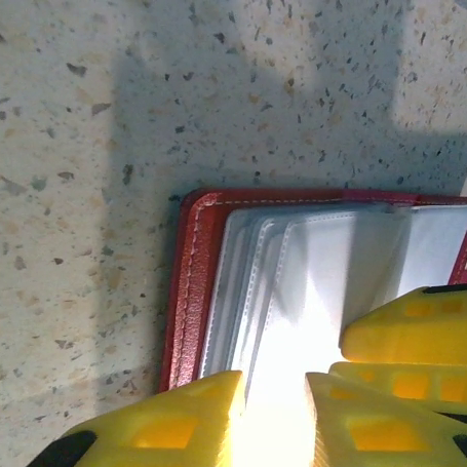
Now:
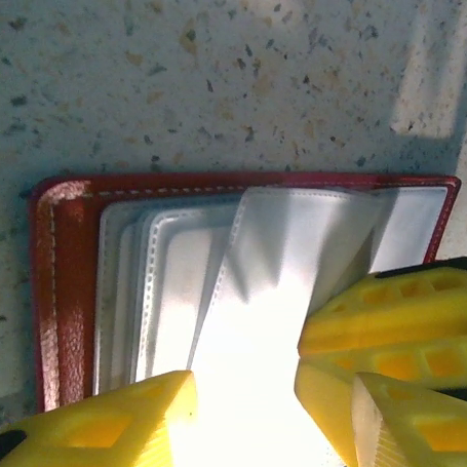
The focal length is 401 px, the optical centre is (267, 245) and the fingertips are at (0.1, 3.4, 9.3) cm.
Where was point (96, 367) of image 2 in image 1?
[206, 343]
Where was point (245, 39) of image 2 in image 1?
[326, 84]
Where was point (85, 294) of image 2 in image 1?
[208, 280]
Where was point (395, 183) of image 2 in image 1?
[433, 202]
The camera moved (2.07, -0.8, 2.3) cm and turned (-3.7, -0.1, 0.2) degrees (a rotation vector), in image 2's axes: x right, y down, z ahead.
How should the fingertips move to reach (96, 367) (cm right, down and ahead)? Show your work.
Match in image 1: (206, 343)
Lens distortion: small
Corrected for the turn = (206, 343) rotated by (3.7, 0.1, -0.2) degrees = (208, 316)
Disparity in x = 208 - 96 = 112 px
Pixels from centre = 208 - 267 = -59 px
Depth = (focal length * move right - pixels from centre * move ahead) / disparity = (401 * 2.07 - (-59) * 2.3) / 112 = (830.07 - (-135.7)) / 112 = 965.77 / 112 = 8.6 cm
Right of the camera = (x - centre x) * depth / focal length = (96 - 267) * 8.6 / 401 = -3.7 cm
Down from the camera = (y - centre y) * depth / focal length = (367 - 245) * 8.6 / 401 = 2.6 cm
From the fingertips = (right, down, depth) - fingertips = (-3.7, 2.6, 8.6) - (0.1, 3.4, 9.3) = (-3.8, -0.8, -0.7) cm
Between the fingers? maybe
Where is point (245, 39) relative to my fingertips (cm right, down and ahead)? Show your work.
Match in image 1: (326, 84)
Lens distortion: small
Corrected for the turn = (326, 84) rotated by (3.7, 0.1, -0.2) degrees = (328, 53)
Disparity in x = 328 - 245 = 83 px
Pixels from centre = 328 - 267 = 61 px
Depth = (focal length * move right - pixels from centre * move ahead) / disparity = (401 * 2.07 - 61 * 2.3) / 83 = (830.07 - 140.3) / 83 = 689.77 / 83 = 8.3 cm
Right of the camera = (x - centre x) * depth / focal length = (245 - 267) * 8.3 / 401 = -0.5 cm
Down from the camera = (y - centre y) * depth / focal length = (39 - 245) * 8.3 / 401 = -4.3 cm
From the fingertips = (right, down, depth) - fingertips = (-0.5, -4.3, 8.3) - (0.1, 3.4, 9.3) = (-0.6, -7.7, -1.0) cm
Between the fingers? no
